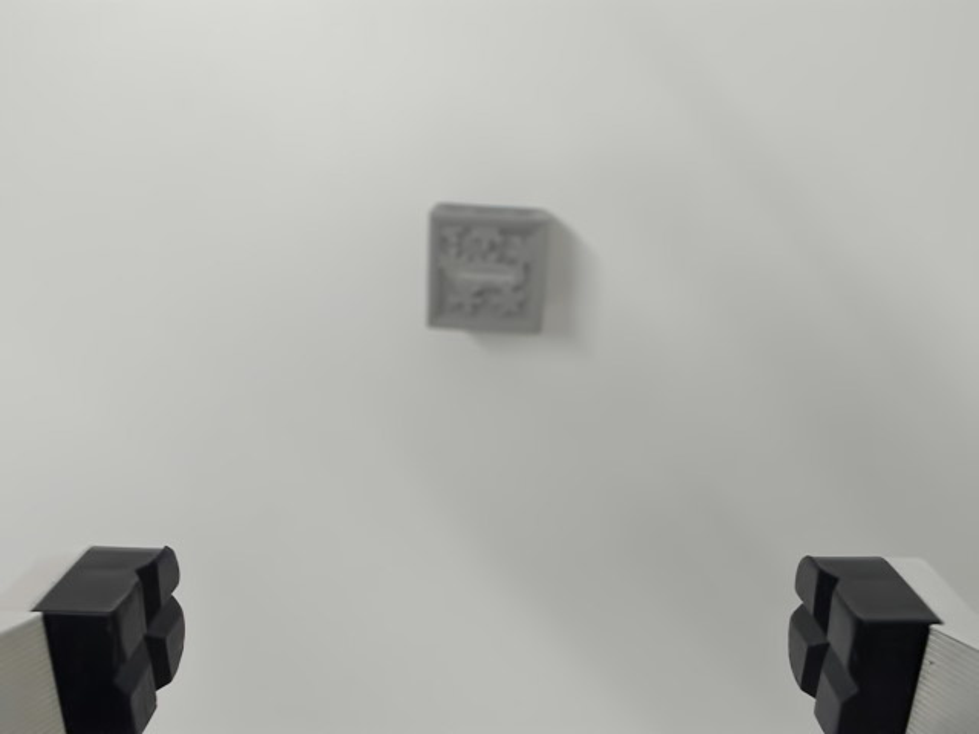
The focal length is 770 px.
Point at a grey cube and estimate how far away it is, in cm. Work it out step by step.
Location: (487, 251)
Edge pixels: (430, 264), (545, 272)
Span in pixels = √((545 - 430)² + (272 - 264)²) = 115 px
Physical span ≈ 5.2 cm
Depth = focal length × physical span / span in pixels = 770 × 5.2 / 115 = 34.8 cm
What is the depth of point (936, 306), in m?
0.409
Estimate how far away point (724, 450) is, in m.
0.431
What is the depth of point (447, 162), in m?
0.388
